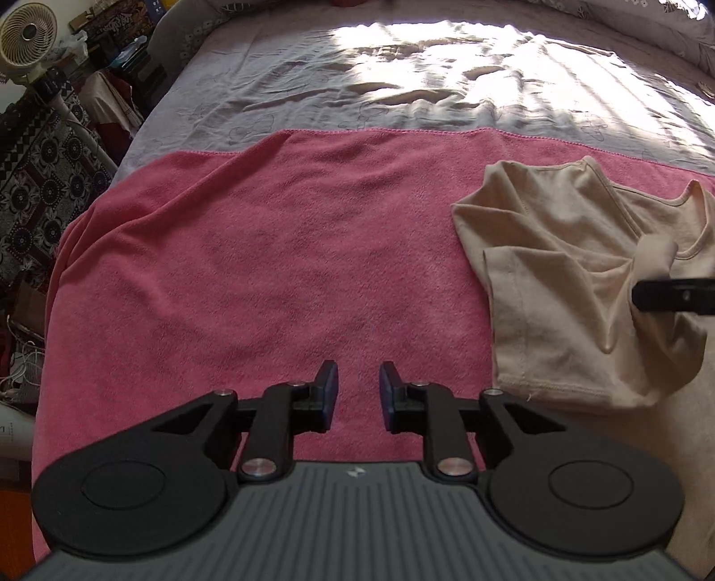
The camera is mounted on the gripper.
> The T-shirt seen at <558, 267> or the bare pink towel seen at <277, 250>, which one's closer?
The T-shirt
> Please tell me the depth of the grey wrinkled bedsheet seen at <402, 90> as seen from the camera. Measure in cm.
31.2 cm
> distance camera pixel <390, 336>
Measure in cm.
19.7 cm
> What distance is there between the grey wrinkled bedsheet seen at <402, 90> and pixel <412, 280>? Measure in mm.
234 mm
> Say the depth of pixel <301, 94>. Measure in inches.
13.1 in
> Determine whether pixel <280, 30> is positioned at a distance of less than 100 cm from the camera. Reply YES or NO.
YES
